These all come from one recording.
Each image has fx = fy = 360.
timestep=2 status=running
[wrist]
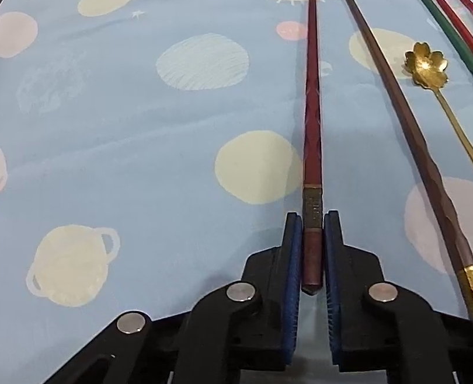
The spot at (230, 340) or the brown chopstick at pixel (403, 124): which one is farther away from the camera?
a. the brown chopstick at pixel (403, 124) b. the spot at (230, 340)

a

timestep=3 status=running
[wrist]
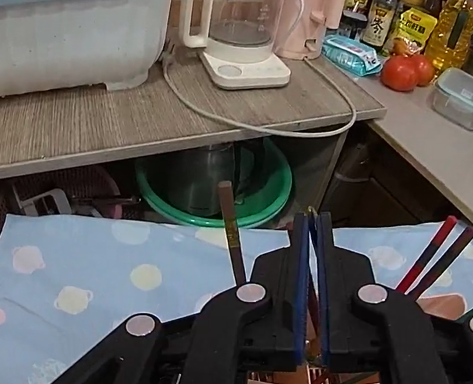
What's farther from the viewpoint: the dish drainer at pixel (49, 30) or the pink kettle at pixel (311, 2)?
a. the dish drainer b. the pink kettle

b

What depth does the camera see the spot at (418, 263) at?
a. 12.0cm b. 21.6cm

b

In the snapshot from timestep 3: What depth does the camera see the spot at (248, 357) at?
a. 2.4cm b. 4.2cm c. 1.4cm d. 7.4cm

d

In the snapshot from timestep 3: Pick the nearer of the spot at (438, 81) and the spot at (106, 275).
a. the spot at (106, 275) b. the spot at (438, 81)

a

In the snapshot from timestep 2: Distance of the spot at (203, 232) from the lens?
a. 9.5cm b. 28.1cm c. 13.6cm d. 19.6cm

c

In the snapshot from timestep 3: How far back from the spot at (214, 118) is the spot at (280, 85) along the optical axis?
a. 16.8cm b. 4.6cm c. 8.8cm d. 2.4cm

c

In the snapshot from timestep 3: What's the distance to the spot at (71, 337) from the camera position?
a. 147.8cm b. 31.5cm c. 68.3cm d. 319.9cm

b

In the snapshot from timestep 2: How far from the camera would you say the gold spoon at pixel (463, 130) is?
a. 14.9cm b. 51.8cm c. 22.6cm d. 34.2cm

a

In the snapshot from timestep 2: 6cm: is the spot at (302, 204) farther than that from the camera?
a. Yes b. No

a

